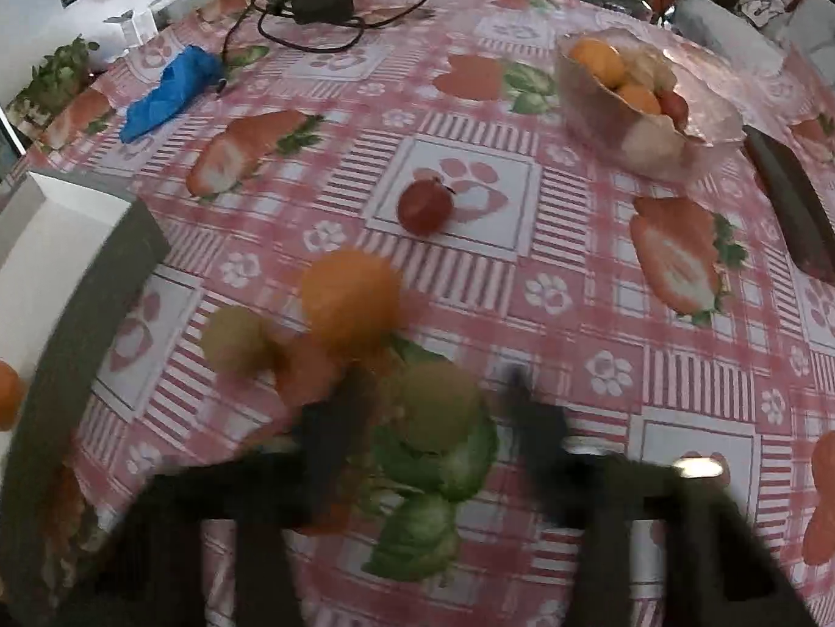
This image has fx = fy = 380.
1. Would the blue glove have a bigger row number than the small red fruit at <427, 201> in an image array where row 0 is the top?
No.
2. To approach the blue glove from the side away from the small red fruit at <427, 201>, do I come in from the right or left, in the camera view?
Left.
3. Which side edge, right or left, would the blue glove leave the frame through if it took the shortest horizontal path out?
Left.
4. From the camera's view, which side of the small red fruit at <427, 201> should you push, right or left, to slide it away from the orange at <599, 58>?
Right.
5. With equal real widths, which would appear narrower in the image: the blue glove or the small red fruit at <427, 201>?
The blue glove.
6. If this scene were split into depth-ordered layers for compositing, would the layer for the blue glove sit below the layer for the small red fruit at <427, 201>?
Yes.
